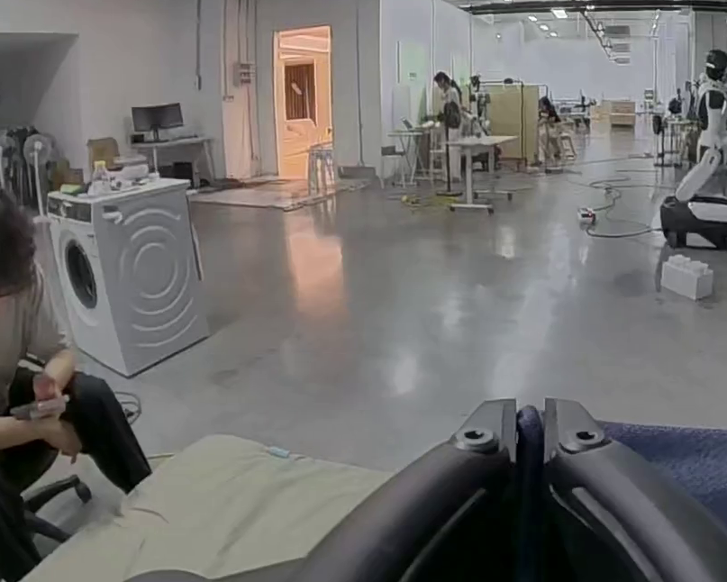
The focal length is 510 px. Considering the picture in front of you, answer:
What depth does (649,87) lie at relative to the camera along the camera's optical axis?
17.338 feet

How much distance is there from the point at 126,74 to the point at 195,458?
6.62 metres

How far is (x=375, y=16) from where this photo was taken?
238.21 inches

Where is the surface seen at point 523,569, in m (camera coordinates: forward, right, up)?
(0.096, 0.028, -0.060)

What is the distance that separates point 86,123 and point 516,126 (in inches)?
217.70

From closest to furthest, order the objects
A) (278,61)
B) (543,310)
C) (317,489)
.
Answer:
(317,489), (543,310), (278,61)

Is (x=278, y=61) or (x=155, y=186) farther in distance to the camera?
(x=278, y=61)

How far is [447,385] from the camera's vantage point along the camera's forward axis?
2202mm

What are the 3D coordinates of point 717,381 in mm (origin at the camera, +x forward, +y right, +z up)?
(1786, 1426, -453)

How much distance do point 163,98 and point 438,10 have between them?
13.604ft

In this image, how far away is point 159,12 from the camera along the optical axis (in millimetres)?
6396

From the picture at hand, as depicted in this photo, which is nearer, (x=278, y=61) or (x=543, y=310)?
(x=543, y=310)

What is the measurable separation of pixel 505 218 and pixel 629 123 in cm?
249.0

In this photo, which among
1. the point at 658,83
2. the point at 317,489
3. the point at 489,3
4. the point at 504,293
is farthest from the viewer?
the point at 489,3

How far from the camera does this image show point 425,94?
6858mm

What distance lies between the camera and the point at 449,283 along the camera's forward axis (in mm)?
3346

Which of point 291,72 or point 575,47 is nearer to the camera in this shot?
point 575,47

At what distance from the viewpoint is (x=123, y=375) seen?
2448 millimetres

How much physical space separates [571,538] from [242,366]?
100.20 inches

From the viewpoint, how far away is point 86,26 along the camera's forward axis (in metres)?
5.54

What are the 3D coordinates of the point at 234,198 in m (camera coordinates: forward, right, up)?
(6.403, -1.653, 1.085)

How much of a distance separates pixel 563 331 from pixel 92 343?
7.944ft

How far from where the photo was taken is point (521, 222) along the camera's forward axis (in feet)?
14.88
